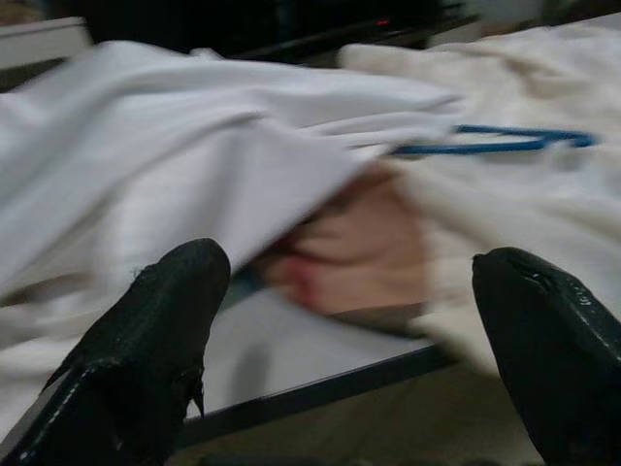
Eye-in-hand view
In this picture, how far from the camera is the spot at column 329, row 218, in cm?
20.7 centimeters
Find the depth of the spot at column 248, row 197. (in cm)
18.7 centimeters
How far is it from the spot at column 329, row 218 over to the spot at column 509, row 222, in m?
0.087 meters
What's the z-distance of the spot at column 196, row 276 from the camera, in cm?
8.4 centimeters
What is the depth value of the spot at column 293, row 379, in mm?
158 millimeters
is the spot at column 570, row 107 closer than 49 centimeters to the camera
yes
